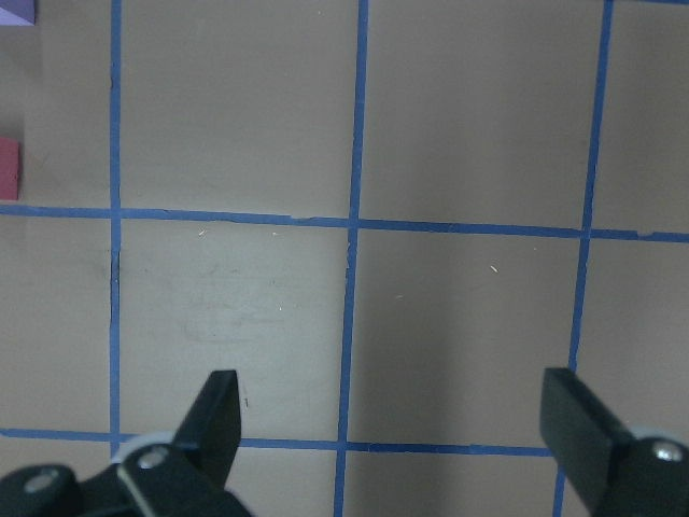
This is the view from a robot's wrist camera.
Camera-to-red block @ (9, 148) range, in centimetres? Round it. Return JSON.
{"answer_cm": 48}

